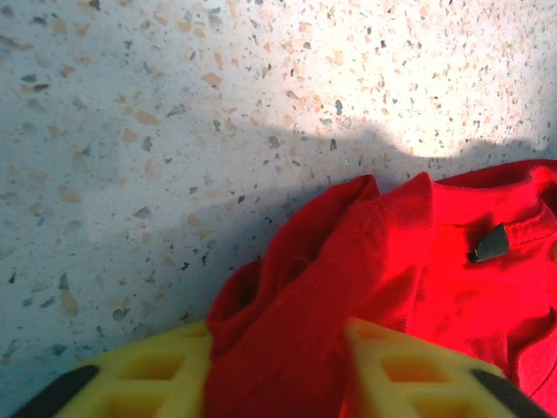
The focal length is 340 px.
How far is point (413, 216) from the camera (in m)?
0.099
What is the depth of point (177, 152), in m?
0.080
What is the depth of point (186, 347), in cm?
7.2
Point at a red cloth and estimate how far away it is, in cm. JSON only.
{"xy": [287, 305], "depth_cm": 7.2}
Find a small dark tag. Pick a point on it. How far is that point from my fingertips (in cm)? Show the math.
Where the fingertips would meet: at (283, 333), depth ≈ 9.3 cm
Small dark tag: at (489, 245), depth ≈ 13.4 cm
Forward = object depth - fingertip depth = 13.4 - 9.3 = 4.1 cm
Right of the fingertips ≈ 8.3 cm
Down from the fingertips ≈ -2.0 cm
Straight-line distance = √(forward² + right² + down²) = √(4.1² + 8.3² + (-2.0)²) = 9.5 cm
